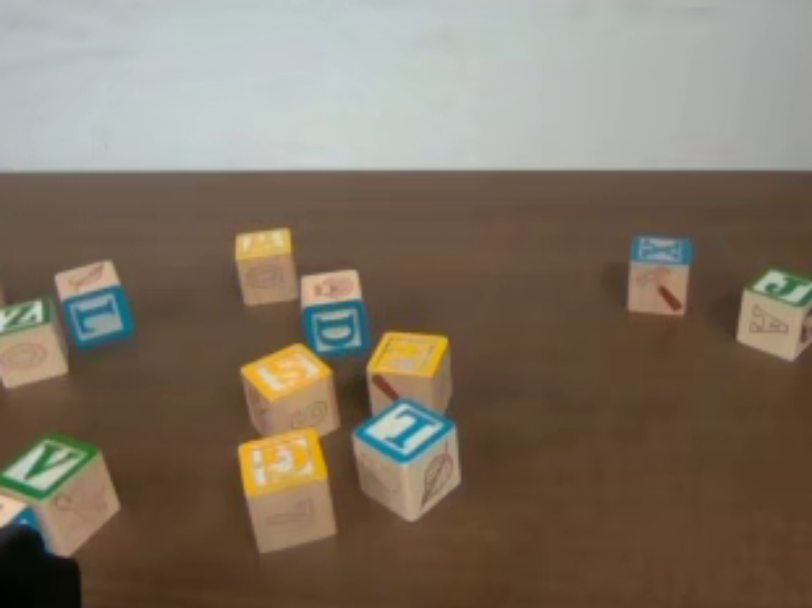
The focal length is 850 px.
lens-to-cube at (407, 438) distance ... 12.9 in
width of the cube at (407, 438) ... 1.8 in
